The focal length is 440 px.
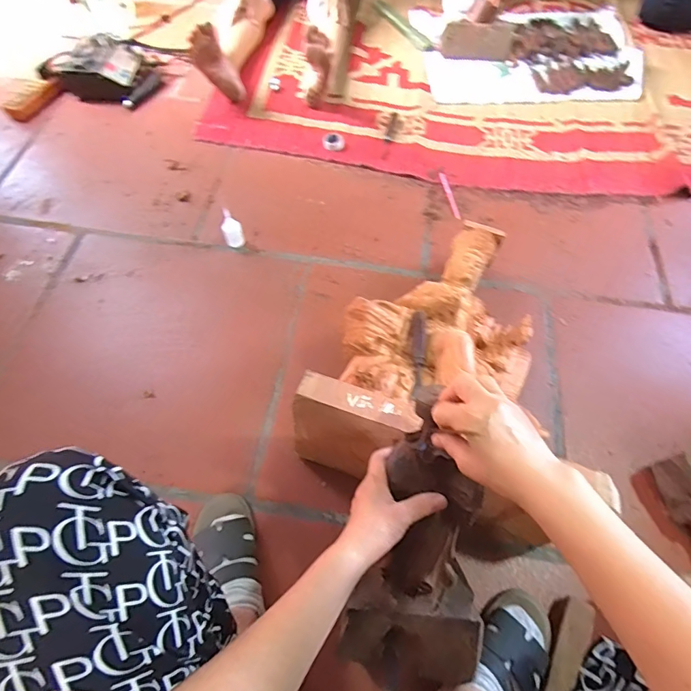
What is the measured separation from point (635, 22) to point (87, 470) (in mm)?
1978

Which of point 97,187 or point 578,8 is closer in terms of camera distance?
point 97,187

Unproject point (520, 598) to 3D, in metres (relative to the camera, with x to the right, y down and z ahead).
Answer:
(0.254, 0.368, 0.633)

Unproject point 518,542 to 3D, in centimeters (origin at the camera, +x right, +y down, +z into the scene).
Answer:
(27.1, 31.0, 68.3)

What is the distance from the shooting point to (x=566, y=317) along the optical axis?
0.889m

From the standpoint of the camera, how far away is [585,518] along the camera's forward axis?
0.312 metres

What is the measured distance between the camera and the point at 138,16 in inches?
55.31

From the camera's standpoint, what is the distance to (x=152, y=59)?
125.4 cm

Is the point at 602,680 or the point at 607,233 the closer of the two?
the point at 602,680

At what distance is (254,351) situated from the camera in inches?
34.65

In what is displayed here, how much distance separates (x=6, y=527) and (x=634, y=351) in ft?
3.208

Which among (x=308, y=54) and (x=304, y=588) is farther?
(x=308, y=54)

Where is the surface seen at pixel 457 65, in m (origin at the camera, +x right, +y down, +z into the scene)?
(0.338, -0.846, 1.313)

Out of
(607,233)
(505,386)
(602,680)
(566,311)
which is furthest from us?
(607,233)

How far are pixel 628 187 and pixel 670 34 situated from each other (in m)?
0.786

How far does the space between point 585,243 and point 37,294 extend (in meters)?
1.194

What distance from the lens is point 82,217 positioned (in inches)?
40.28

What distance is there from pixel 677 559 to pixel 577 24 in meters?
1.612

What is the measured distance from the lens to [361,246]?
3.238 ft

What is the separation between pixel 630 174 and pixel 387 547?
1.137 meters

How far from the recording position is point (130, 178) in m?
1.093

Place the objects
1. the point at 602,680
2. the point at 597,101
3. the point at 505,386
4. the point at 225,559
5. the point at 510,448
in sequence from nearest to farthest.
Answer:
1. the point at 510,448
2. the point at 602,680
3. the point at 225,559
4. the point at 505,386
5. the point at 597,101

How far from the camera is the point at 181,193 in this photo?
103.6 centimetres
